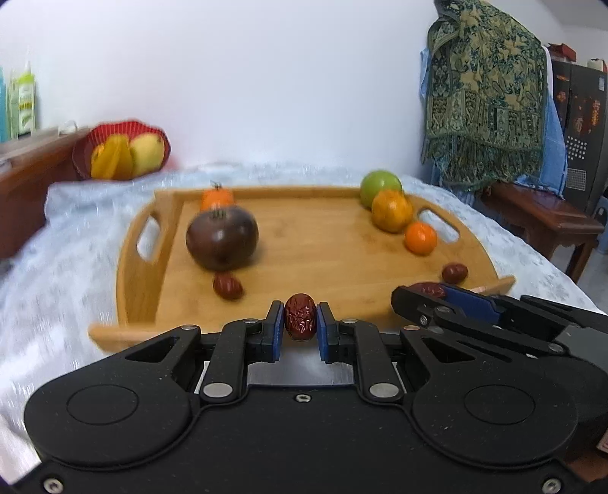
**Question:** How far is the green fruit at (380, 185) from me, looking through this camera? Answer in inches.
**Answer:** approx. 14.0 in

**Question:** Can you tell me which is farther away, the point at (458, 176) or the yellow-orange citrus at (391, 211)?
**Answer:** the point at (458, 176)

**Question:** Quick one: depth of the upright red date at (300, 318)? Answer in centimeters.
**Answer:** approx. 13.6 cm

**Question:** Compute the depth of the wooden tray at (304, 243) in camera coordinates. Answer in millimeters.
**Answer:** approx. 295 mm

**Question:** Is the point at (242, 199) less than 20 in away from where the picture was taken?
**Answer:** yes

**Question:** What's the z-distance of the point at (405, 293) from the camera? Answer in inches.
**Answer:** approx. 6.5 in

